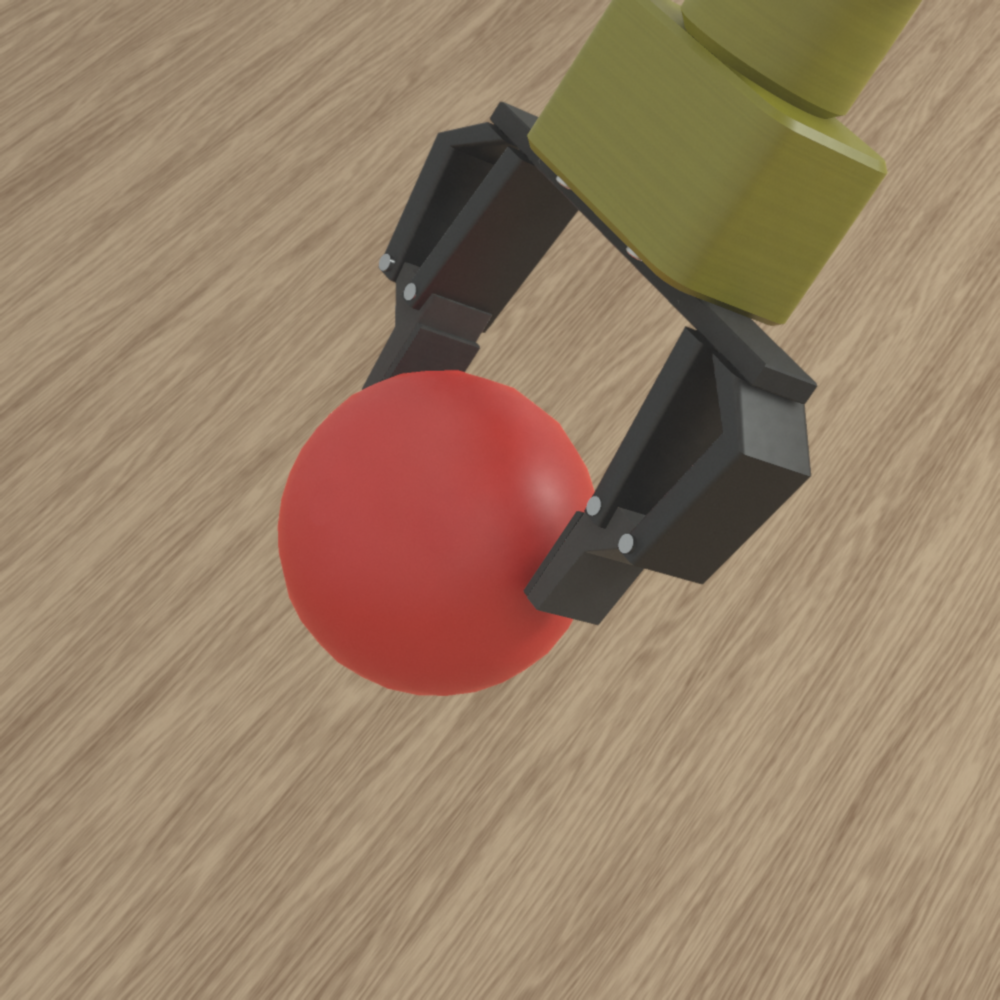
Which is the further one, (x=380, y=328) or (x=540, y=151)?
(x=380, y=328)

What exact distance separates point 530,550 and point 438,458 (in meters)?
0.031

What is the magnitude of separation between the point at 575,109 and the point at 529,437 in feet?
0.262

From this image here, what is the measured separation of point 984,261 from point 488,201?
810 mm

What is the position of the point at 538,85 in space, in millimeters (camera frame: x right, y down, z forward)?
(24, -258, 1594)

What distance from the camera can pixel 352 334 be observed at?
1.360 meters

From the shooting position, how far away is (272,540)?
1211 millimetres

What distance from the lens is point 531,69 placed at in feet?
5.289

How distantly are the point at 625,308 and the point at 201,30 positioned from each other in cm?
44.2

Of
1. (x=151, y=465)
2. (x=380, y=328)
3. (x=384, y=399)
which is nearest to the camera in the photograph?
(x=384, y=399)

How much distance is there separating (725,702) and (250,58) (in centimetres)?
69.1

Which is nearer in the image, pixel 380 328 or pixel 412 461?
pixel 412 461

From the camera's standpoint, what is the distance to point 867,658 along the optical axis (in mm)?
1131

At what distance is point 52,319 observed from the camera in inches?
54.26

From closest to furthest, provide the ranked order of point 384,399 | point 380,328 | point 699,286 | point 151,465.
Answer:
point 699,286
point 384,399
point 151,465
point 380,328

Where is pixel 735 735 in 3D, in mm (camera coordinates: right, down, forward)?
(100, 100, 1091)

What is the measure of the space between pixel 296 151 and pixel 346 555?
945 mm

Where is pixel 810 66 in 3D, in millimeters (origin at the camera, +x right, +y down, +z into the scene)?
(71, -99, 583)

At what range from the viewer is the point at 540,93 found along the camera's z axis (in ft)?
5.199

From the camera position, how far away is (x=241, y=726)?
43.38 inches

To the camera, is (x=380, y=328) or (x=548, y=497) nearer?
(x=548, y=497)

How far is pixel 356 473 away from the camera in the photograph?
2.023 feet

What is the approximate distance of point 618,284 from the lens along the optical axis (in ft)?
4.580
